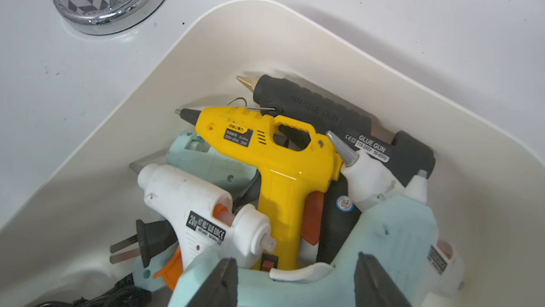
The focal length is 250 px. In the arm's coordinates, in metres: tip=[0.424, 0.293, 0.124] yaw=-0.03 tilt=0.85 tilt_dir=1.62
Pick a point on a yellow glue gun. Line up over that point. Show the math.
Yellow glue gun: pixel (276, 153)
Where the gripper would land: (285, 243)
Offset right in the image ≈ -0.005 m
Offset up in the image ≈ 0.055 m
Image right, in the arm's axes = (cos(yaw), sin(yaw)) = (cos(-0.03), sin(-0.03)) = (1.000, -0.030)
Image up, in the arm's axes = (-sin(yaw), cos(yaw)) = (0.030, 1.000)
Move = offset right × image right + offset up × image up = -0.005 × (1.000, -0.030) + 0.055 × (0.030, 1.000) = (-0.003, 0.055) m
Goal = tip + move = (0.424, 0.293) + (-0.003, 0.055) = (0.421, 0.348) m
Distance to move = √((-0.003)² + 0.055²) = 0.055 m
Lined up before moving (within 0.02 m)? 0.055 ≥ 0.02, so no
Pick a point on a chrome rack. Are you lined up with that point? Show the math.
Chrome rack: pixel (114, 6)
Where the gripper would land: (285, 243)
Offset right in the image ≈ -0.198 m
Offset up in the image ≈ 0.234 m
Image right, in the arm's axes = (cos(yaw), sin(yaw)) = (cos(-0.03), sin(-0.03)) = (1.000, -0.030)
Image up, in the arm's axes = (-sin(yaw), cos(yaw)) = (0.030, 1.000)
Move = offset right × image right + offset up × image up = -0.198 × (1.000, -0.030) + 0.234 × (0.030, 1.000) = (-0.191, 0.240) m
Goal = tip + move = (0.424, 0.293) + (-0.191, 0.240) = (0.233, 0.533) m
Distance to move = √((-0.191)² + 0.240²) = 0.307 m
Lined up (within 0.02 m)? 0.307 ≥ 0.02, so no
